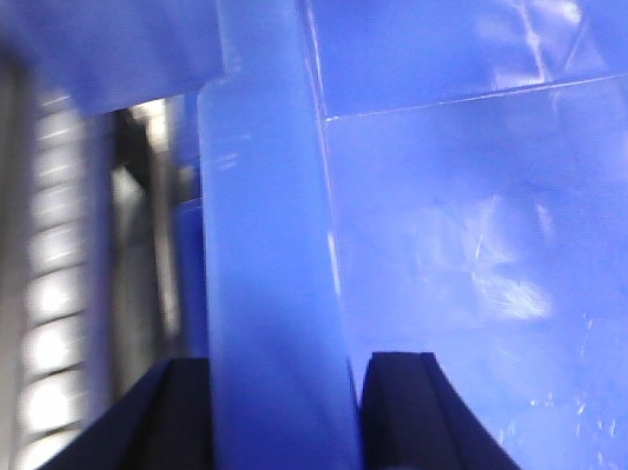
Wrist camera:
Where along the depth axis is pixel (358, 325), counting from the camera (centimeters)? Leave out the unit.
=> 27.3
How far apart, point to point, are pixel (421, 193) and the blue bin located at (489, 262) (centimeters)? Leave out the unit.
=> 4.6
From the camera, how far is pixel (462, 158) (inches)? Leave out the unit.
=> 11.7
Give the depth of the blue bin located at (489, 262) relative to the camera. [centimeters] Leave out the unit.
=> 28.1
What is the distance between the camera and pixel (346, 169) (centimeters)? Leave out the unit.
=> 29.8
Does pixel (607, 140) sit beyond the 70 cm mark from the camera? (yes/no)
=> no
